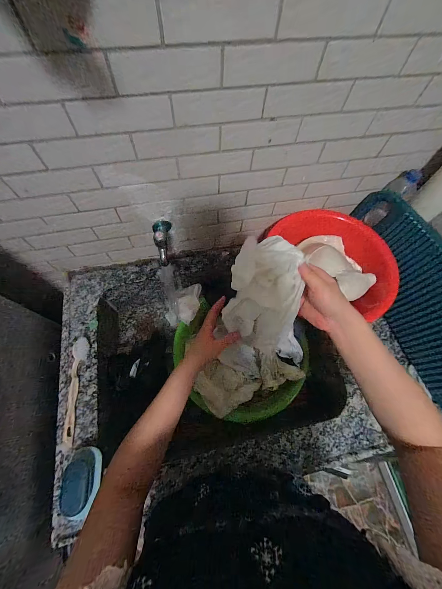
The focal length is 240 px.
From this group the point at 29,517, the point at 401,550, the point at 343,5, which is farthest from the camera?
the point at 29,517

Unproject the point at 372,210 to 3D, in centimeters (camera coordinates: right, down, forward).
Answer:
(43.3, -24.1, 68.4)

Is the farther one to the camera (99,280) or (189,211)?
(99,280)

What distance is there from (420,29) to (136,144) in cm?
45.6

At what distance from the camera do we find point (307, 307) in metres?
0.359

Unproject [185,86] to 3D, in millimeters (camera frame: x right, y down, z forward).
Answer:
(-52, -301, 347)

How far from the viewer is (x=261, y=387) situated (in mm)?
697

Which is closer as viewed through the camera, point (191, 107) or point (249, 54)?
point (249, 54)

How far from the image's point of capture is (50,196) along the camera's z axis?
465 mm

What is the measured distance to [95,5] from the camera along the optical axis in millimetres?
262

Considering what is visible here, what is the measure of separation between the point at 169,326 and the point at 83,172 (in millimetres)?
518

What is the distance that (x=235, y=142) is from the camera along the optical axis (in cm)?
44.1

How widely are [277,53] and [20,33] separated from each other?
318 mm

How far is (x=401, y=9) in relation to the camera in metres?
0.322

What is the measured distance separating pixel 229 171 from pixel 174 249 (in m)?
0.272

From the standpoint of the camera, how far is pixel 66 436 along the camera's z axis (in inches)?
20.34

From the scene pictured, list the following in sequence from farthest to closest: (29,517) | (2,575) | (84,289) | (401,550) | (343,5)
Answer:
1. (84,289)
2. (29,517)
3. (2,575)
4. (343,5)
5. (401,550)

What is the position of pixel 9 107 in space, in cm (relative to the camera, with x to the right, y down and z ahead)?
(-29.1, -25.8, 32.9)

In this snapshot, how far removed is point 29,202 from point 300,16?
0.536m

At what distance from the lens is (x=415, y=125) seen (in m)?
0.490

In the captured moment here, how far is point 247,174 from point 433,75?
34.6cm

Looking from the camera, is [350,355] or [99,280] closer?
[350,355]

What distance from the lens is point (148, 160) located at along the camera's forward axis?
434mm
